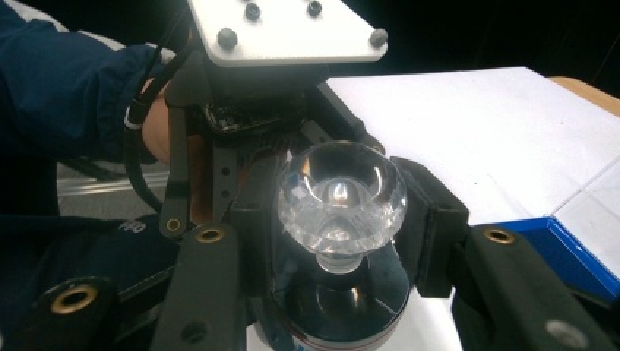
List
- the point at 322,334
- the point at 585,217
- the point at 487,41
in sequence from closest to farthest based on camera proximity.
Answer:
the point at 322,334 → the point at 585,217 → the point at 487,41

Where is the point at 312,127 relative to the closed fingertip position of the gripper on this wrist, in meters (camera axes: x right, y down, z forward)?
(-0.007, -0.029, 0.040)

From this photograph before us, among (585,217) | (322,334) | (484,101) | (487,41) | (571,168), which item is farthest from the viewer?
(487,41)

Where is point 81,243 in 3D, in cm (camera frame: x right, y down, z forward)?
(-19.0, 5.7, 26.3)

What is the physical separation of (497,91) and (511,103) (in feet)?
0.109

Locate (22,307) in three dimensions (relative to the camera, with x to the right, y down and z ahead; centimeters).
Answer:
(-18.9, 8.7, 20.8)

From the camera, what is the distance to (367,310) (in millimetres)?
89

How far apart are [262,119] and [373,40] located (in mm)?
57

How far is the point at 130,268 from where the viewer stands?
0.245 metres

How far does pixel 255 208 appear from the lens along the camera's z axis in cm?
7.3

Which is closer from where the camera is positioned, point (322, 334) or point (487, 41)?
point (322, 334)

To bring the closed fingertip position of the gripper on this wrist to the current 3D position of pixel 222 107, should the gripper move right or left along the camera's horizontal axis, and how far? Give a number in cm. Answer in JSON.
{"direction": "left", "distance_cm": 4.4}

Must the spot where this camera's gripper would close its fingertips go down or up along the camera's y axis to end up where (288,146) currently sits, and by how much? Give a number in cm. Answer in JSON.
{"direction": "up", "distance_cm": 2.0}

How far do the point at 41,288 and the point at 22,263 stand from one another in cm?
3.3

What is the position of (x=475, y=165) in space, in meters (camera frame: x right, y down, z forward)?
(0.162, -0.009, 0.308)

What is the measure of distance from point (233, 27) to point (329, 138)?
0.241 ft

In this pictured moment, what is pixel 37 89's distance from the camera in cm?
21.8

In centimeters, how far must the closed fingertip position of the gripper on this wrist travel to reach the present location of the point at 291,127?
5.0

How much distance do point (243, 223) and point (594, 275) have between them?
0.777 feet

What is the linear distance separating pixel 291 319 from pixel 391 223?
40 millimetres

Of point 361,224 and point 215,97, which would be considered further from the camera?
point 215,97

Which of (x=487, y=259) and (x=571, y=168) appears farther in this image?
(x=571, y=168)

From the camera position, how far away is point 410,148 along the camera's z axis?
32.8cm

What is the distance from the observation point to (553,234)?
0.730 feet

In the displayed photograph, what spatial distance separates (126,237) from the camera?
0.277 meters

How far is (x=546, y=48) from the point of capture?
120.6 centimetres

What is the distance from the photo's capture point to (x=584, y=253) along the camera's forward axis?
8.21 inches
